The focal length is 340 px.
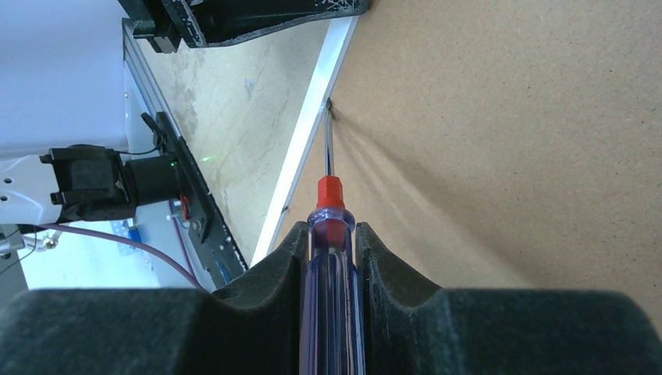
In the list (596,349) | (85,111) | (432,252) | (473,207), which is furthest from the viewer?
(85,111)

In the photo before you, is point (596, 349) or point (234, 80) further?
point (234, 80)

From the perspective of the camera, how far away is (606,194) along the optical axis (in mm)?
109

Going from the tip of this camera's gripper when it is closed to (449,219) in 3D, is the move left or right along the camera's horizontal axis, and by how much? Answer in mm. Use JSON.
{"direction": "right", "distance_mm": 53}

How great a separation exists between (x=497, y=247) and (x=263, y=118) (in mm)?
212

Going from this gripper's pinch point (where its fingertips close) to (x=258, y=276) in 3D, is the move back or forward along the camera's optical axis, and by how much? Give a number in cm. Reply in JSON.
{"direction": "back", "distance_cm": 6.4}

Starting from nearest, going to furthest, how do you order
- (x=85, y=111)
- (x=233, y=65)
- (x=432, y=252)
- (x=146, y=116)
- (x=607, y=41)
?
(x=607, y=41), (x=432, y=252), (x=233, y=65), (x=146, y=116), (x=85, y=111)

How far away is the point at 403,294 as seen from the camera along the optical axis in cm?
7.2

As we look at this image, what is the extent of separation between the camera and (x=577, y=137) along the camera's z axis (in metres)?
0.112

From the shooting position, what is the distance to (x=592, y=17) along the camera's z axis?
102 mm

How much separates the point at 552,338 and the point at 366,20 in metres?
0.169

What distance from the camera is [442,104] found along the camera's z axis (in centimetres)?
14.6

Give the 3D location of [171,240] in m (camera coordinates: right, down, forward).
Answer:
(-0.315, 0.089, 0.640)

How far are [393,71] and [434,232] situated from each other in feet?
0.263

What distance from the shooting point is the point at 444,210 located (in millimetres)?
157

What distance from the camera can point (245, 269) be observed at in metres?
0.388

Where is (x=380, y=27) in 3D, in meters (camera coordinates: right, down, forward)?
(0.021, -0.080, 0.163)

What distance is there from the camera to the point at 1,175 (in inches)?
12.98

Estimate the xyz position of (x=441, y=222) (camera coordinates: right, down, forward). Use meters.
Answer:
(0.049, 0.014, 0.160)

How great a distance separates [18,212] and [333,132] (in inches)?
13.95

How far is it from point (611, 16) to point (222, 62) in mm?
301

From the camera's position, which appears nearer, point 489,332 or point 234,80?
point 489,332

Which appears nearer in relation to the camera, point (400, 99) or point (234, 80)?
point (400, 99)

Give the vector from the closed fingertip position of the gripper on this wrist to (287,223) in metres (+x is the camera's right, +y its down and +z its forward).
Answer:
(-0.038, 0.009, 0.124)

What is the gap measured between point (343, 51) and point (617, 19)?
11.9 cm

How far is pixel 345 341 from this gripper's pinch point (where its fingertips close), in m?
0.054

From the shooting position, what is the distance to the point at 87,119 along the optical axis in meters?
0.658
